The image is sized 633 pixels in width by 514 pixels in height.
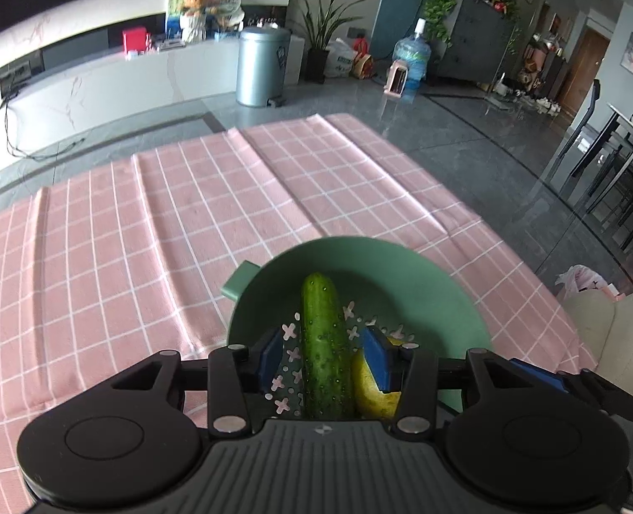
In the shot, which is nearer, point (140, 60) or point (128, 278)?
point (128, 278)

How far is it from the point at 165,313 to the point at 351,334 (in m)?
0.181

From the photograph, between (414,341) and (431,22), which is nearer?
(414,341)

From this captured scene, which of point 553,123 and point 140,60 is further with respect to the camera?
point 553,123

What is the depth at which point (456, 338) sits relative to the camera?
24.7 cm

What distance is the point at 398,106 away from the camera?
1.784 m

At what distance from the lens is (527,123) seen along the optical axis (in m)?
2.527

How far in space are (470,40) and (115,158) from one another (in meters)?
2.887

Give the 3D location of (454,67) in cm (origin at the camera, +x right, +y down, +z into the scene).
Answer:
(123.5, -172.3, 225.3)

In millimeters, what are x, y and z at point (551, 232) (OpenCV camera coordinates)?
(1203, -131, 1268)

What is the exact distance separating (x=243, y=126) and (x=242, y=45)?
0.442m

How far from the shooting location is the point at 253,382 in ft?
0.307

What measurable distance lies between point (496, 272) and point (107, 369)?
18.59 inches

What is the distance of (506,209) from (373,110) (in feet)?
3.037

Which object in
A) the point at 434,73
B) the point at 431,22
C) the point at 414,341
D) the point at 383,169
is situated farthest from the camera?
the point at 434,73

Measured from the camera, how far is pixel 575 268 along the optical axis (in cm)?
72.4

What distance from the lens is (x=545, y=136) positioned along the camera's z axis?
2.434 m

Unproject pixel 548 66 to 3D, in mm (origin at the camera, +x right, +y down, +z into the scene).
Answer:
(3596, -2999, 3173)

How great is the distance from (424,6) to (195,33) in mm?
1881

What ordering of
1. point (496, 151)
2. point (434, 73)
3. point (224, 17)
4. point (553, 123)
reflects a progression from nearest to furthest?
point (224, 17), point (496, 151), point (434, 73), point (553, 123)

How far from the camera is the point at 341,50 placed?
1.774 meters

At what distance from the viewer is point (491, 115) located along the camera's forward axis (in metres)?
2.228

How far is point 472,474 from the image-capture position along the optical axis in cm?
4.1
